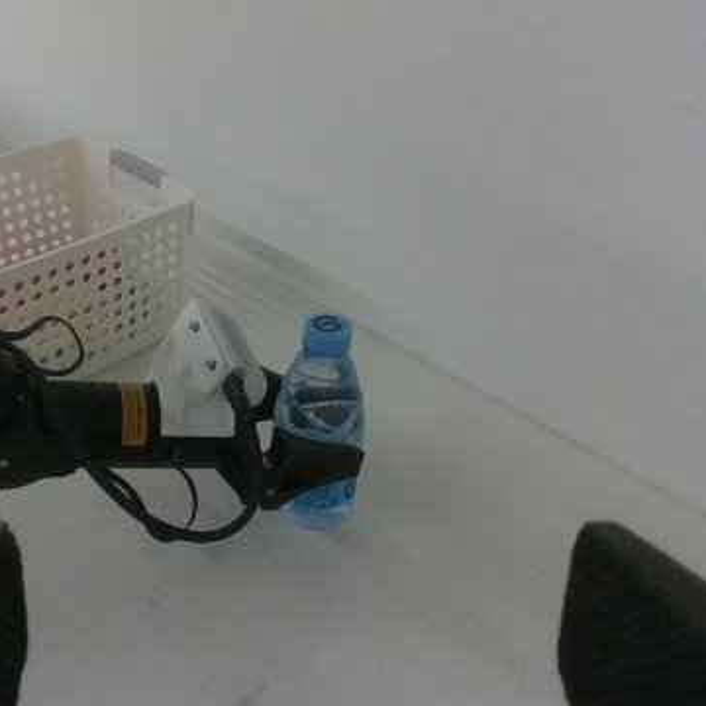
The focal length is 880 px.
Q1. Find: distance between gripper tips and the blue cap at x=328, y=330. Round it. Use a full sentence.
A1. The gap from the gripper tips to the blue cap at x=328, y=330 is around 0.45 m.

